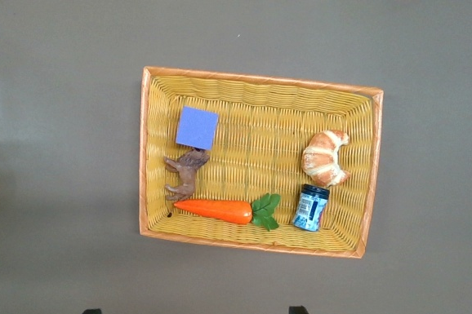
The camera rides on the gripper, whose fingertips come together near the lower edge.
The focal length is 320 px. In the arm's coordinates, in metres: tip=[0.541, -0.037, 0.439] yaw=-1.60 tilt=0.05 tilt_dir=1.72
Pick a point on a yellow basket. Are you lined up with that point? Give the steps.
Yellow basket: at (252, 78)
Where the gripper would land: (222, 200)
Gap right in the image: about 0.052 m
Gap up in the image: about 0.203 m
Image right, in the arm's axes = (cos(yaw), sin(yaw)) = (cos(-1.60), sin(-1.60)) = (-0.029, -1.000)
Image up, in the arm's axes = (-sin(yaw), cos(yaw)) = (1.000, -0.029)
Move = gap right * image right + gap up * image up = 0.052 * (-0.029, -1.000) + 0.203 * (1.000, -0.029) = (0.201, -0.058) m
Target = tip + move = (0.541, -0.037) + (0.201, -0.058) = (0.742, -0.095) m
Distance to move = sqrt(0.201^2 + (-0.058)^2) = 0.209 m
Lined up (within 0.02 m)? 0.209 >= 0.02, so no
